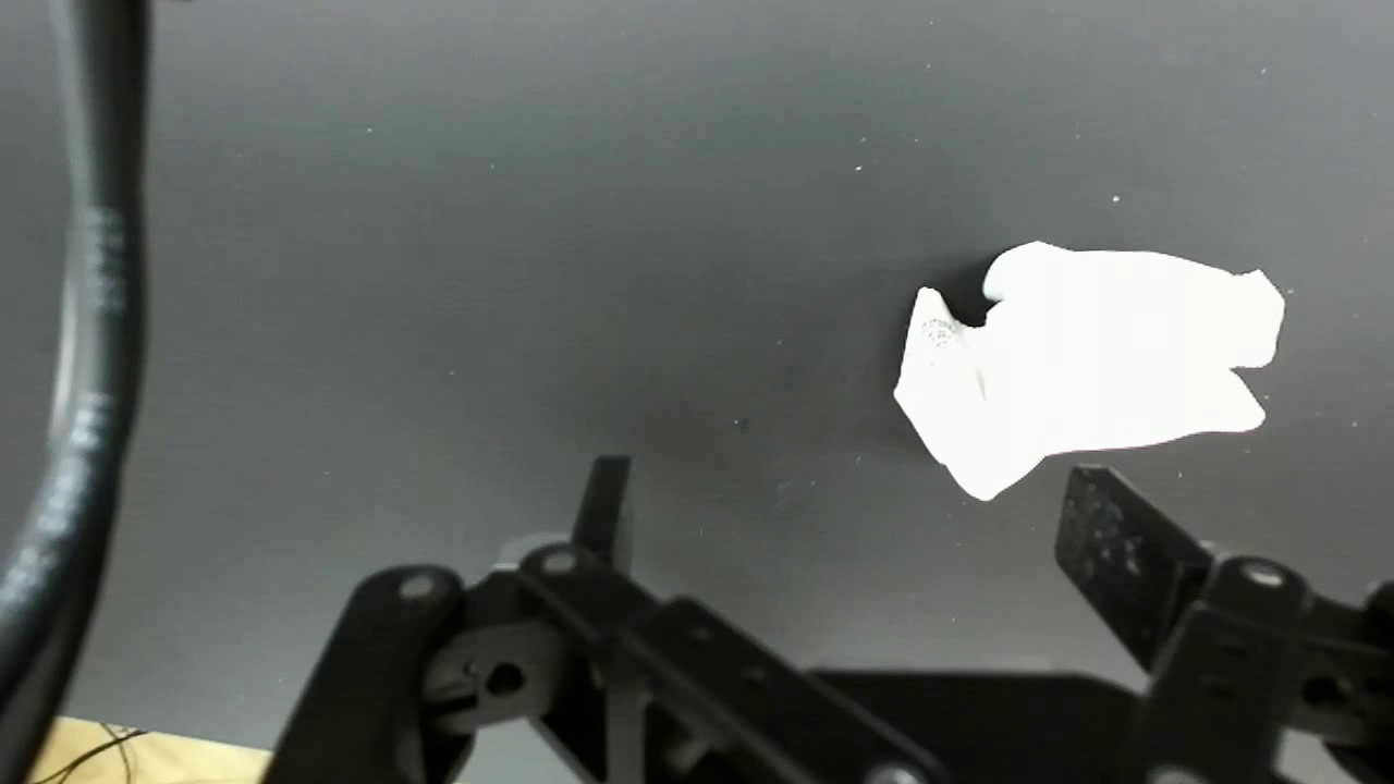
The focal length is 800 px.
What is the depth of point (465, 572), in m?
0.511
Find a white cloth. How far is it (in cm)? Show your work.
Position in the image: (1120, 333)
Edges: (898, 400), (1282, 298)
Size in the image = sqrt((1282 - 898)^2 + (400 - 298)^2) = 397 px
Physical size: about 19.1 cm
Distance = focal length * physical size / size in the image = 800 * 19.1 / 397 = 38.5 cm
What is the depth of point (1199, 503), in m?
0.446
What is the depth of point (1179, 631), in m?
0.096
